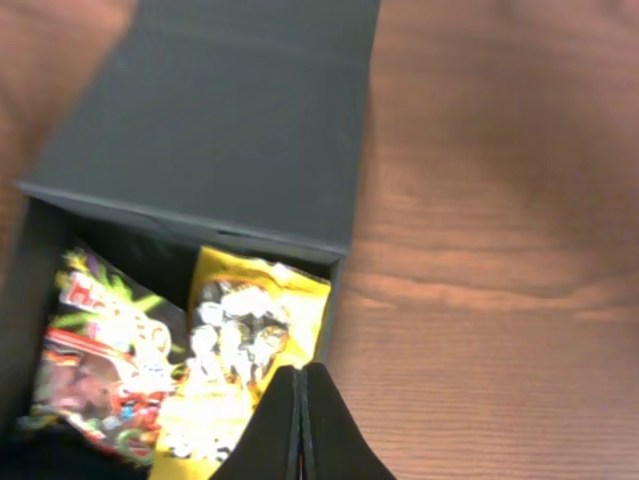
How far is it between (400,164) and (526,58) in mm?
146

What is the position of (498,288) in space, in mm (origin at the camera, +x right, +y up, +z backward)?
(139, -38, -346)

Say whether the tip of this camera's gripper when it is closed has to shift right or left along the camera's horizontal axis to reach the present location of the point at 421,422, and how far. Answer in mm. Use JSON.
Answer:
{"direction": "right", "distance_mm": 82}

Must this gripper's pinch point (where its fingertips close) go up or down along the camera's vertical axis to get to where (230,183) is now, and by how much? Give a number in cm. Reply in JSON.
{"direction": "up", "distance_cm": 6.9}

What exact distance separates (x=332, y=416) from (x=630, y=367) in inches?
14.57

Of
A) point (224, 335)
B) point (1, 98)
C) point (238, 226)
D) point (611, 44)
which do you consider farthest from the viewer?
point (611, 44)

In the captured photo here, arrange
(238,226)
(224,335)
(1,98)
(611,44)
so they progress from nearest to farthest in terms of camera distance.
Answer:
(238,226) → (224,335) → (1,98) → (611,44)

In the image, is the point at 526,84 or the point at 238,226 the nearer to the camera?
the point at 238,226

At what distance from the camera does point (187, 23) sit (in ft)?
1.14

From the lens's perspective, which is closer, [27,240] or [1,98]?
[27,240]

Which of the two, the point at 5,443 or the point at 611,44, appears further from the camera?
the point at 611,44

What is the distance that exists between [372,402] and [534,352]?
132mm

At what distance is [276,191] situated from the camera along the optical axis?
0.26 m

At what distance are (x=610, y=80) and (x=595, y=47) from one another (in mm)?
32

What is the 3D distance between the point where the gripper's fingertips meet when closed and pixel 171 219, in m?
0.18

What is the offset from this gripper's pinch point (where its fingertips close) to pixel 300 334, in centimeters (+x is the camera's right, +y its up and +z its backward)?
(-0.7, -2.8, -19.1)

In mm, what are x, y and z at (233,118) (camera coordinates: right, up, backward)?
(-59, 84, -294)

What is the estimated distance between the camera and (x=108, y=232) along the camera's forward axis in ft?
1.06

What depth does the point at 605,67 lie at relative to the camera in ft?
1.24

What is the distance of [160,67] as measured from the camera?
31.5 cm

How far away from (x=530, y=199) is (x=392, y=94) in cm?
14.1

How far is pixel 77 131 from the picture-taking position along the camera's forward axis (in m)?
0.27

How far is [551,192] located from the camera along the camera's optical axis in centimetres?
36.0

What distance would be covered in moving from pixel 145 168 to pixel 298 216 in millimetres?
99

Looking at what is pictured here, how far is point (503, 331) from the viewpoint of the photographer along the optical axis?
343 mm

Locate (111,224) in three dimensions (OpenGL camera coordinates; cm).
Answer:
(-16.1, 1.2, -32.4)

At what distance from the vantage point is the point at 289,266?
29.6cm
